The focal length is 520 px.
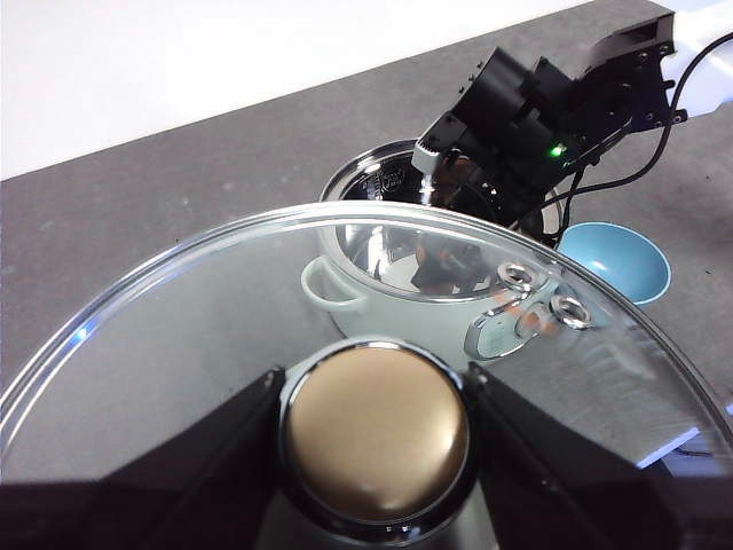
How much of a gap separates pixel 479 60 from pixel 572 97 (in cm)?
65.8

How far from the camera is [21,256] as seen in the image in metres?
0.692

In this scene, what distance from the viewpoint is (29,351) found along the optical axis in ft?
1.930

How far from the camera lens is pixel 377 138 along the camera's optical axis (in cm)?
81.6

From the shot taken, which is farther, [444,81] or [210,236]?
[444,81]

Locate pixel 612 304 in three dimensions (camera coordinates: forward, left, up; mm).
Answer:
(186, -84, -10)

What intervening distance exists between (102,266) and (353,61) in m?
0.558

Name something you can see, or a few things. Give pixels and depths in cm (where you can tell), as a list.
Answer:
- glass lid [207,311]
- plate [619,258]: 58.4 cm

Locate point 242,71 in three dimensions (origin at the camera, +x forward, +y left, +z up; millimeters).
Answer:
(860, 219, 337)

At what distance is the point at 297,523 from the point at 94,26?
31.96 inches

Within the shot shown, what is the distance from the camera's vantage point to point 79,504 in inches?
2.14

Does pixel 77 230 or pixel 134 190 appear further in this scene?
pixel 134 190

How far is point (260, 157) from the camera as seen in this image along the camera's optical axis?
804mm

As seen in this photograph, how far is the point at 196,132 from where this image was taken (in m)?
0.863

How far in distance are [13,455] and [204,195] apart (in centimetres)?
63.2

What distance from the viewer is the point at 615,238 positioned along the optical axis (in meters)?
0.581

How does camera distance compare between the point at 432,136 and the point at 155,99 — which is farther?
the point at 155,99

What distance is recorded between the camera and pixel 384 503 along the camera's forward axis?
0.097 m
